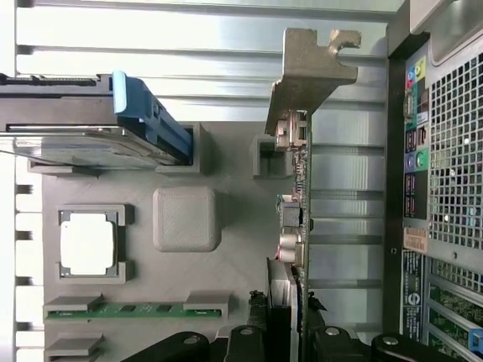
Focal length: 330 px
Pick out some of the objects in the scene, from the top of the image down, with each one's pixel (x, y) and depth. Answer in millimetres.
1. hard drive: [102, 147], 170 mm
2. green RAM stick: [104, 310], 265 mm

